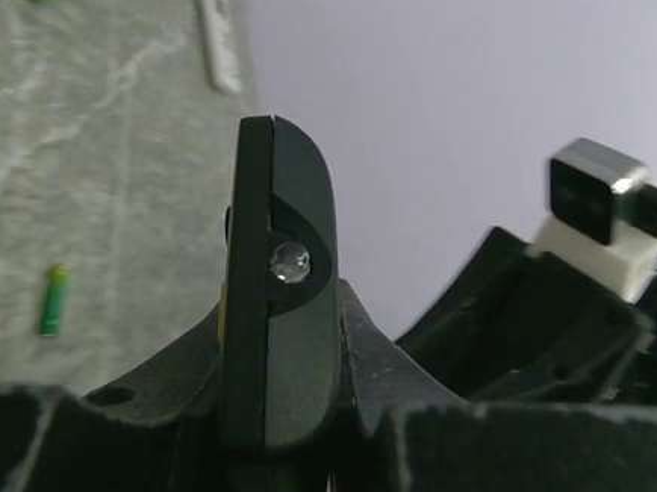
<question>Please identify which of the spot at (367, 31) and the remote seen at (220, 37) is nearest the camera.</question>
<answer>The remote seen at (220, 37)</answer>
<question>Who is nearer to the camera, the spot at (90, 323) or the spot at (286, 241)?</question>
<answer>The spot at (286, 241)</answer>
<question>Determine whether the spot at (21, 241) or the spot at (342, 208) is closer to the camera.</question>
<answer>The spot at (21, 241)</answer>
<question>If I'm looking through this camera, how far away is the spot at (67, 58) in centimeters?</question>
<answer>40.3 centimetres</answer>
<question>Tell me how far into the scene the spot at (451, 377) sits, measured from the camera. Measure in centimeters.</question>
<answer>31.1 centimetres</answer>
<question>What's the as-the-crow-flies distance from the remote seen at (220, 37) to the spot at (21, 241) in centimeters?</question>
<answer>43.0 centimetres</answer>
